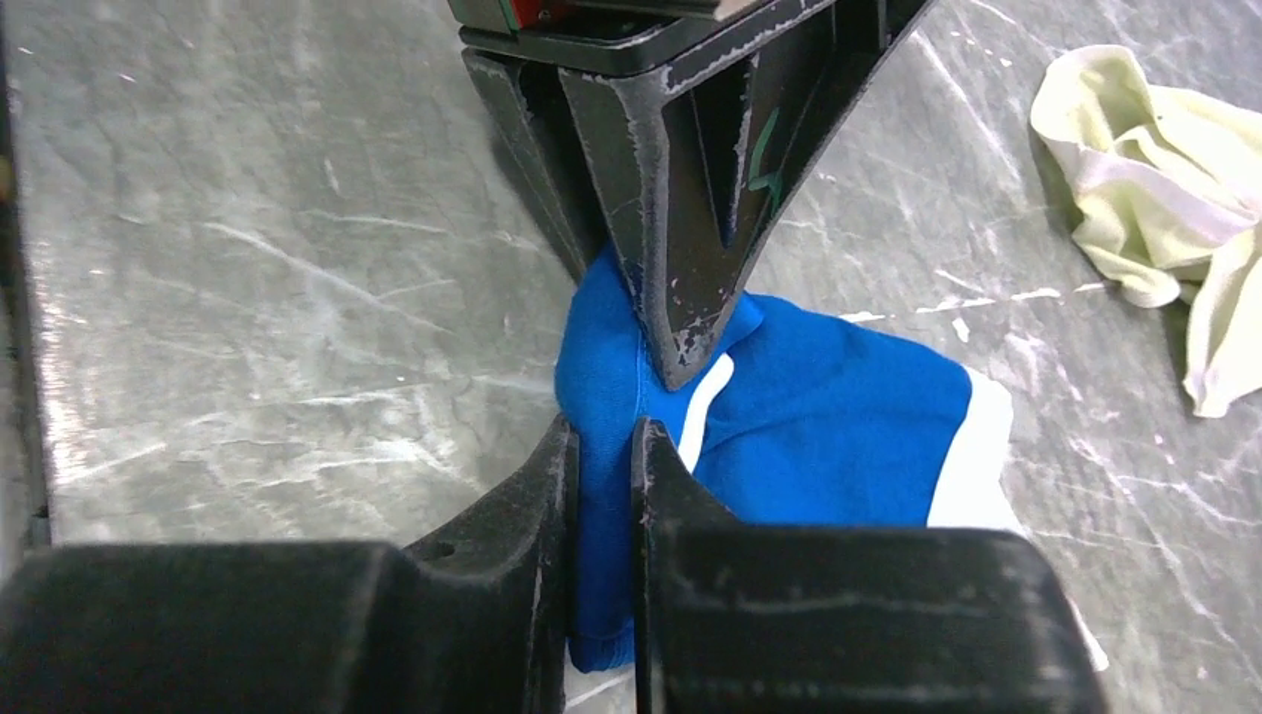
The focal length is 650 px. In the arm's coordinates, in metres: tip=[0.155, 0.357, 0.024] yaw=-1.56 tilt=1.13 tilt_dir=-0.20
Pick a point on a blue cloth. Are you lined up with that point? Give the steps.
Blue cloth: at (838, 409)
Spot straight below the gripper: (590, 441)
Offset right in the image ≈ 0.067 m
Offset up in the image ≈ 0.009 m
Image right, in the arm's axes = (cos(yaw), sin(yaw)) = (cos(-1.56), sin(-1.56)) = (0.011, -1.000)
Image up, in the arm's axes = (-sin(yaw), cos(yaw)) = (1.000, 0.011)
Move = offset right × image right + offset up × image up = 0.067 × (0.011, -1.000) + 0.009 × (1.000, 0.011) = (0.010, -0.067) m
Target = tip + move = (0.155, 0.357) + (0.010, -0.067) = (0.165, 0.290) m
Length of the move = √(0.010² + (-0.067)²) = 0.068 m
Lined up (within 0.02 m)? 0.068 ≥ 0.02, so no
